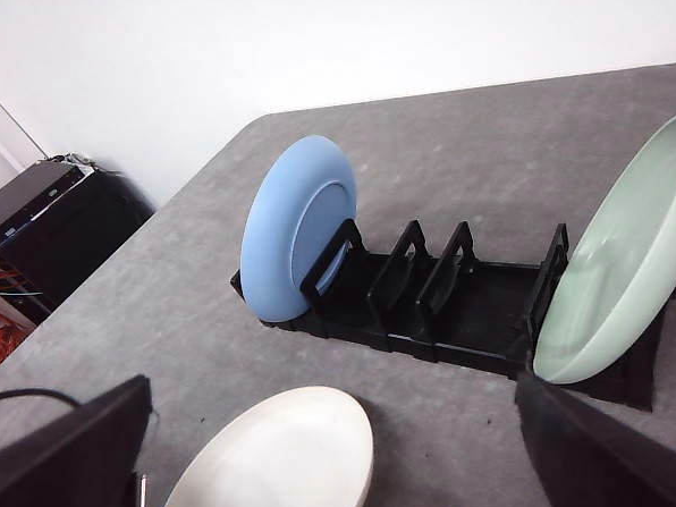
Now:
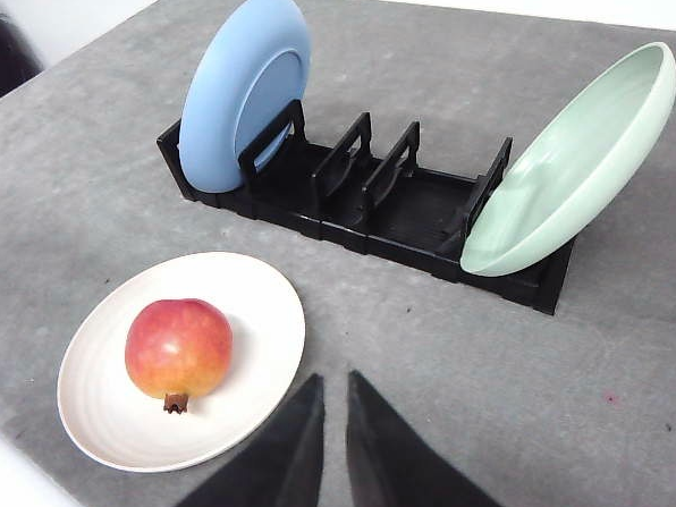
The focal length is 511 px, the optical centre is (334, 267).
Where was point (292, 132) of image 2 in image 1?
[350, 247]
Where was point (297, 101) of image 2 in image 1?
[349, 220]
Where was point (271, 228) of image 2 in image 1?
[343, 345]
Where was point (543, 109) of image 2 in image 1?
[607, 172]
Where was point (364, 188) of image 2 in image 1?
[418, 301]
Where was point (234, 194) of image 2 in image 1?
[303, 318]
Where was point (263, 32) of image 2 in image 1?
[299, 177]
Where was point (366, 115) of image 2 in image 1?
[414, 223]
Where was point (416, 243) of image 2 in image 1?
[488, 343]
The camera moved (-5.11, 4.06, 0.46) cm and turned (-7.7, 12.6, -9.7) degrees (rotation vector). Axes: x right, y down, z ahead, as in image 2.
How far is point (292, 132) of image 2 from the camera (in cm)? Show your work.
Match in image 1: (350, 247)
Lens distortion: small
Corrected for the turn = (350, 247) rotated by (7.7, -12.6, 9.7) degrees = (246, 170)
Parallax in x = 246 − 292 = -46 px
Pixels from centre = 246 − 334 = -88 px
Depth = (focal length × move right − pixels from centre × move ahead) ÷ parallax = (511 × (-5.11) − (-88) × 0.46) ÷ (-46) = (-2611.21 − (-40.48)) ÷ (-46) = -2570.73 ÷ (-46) = 55.9 cm
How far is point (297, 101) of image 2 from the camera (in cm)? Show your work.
Match in image 1: (349, 220)
Lens distortion: small
Corrected for the turn = (349, 220) rotated by (7.7, -12.6, 9.7) degrees = (249, 142)
Parallax in x = 249 − 297 = -48 px
Pixels from centre = 249 − 334 = -85 px
Depth = (focal length × move right − pixels from centre × move ahead) ÷ parallax = (511 × (-5.11) − (-85) × 0.46) ÷ (-48) = (-2611.21 − (-39.1)) ÷ (-48) = -2572.11 ÷ (-48) = 53.6 cm
